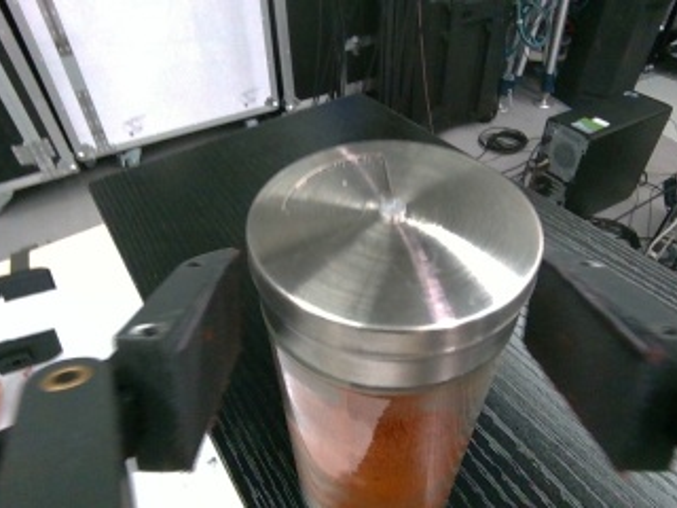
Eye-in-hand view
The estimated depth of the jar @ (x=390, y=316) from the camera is 0.06 meters.
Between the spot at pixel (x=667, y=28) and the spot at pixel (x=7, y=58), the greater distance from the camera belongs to the spot at pixel (x=667, y=28).
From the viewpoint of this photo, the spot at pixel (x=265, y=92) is 2.02 meters away.
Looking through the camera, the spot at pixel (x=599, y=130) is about 1.36 meters away.
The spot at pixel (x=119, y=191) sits 0.26 meters from the camera.
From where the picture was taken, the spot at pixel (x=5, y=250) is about 1.54 meters away.
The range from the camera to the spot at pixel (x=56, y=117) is 1.62 meters.
